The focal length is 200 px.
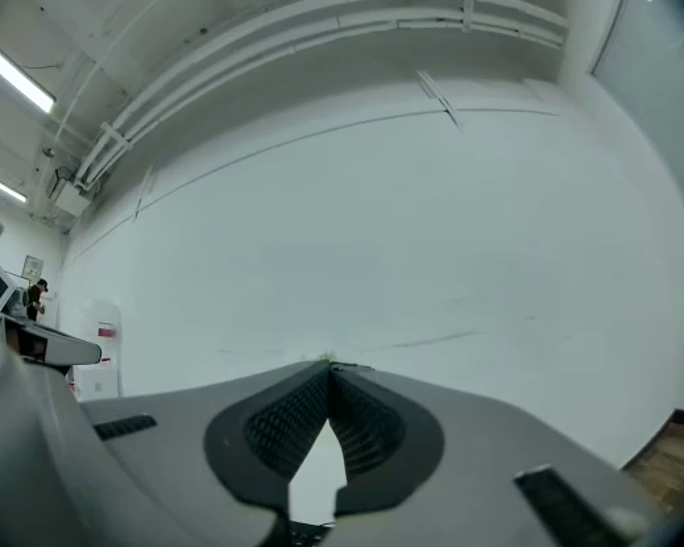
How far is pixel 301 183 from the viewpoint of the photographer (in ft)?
3.024

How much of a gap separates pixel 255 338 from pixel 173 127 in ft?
9.542

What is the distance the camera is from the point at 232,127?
50.92 inches

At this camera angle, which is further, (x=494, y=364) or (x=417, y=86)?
(x=417, y=86)

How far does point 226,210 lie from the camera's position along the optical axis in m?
0.985

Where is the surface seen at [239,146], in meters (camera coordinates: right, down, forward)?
(-0.740, -0.920, 1.180)

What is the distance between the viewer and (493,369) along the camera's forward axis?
1.851 ft

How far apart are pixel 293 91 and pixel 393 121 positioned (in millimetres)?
1042

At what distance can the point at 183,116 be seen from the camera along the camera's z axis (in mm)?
1662

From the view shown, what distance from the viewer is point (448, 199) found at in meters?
0.754

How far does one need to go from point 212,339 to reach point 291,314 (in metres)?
0.424

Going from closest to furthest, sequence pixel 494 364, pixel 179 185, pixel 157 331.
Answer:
pixel 494 364 < pixel 157 331 < pixel 179 185

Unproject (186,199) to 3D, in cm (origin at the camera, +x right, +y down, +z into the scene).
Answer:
(-109.4, -51.5, 111.6)

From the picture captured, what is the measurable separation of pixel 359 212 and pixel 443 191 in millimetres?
377

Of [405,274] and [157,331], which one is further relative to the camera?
[157,331]

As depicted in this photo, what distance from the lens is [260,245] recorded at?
869 mm

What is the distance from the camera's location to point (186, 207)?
3.581 feet

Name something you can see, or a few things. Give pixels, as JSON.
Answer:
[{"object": "keyboard", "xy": [303, 538]}]
